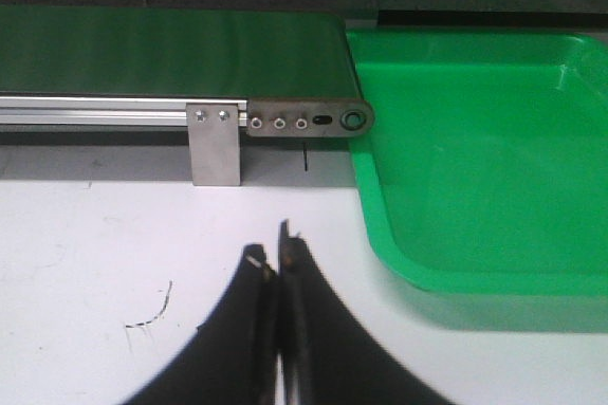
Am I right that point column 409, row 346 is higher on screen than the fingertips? no
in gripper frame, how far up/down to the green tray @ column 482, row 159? 8.2 cm down
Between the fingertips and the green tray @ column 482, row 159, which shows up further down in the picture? the fingertips
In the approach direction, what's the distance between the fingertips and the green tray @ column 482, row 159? 26.7 cm
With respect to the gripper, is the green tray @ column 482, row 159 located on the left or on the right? right
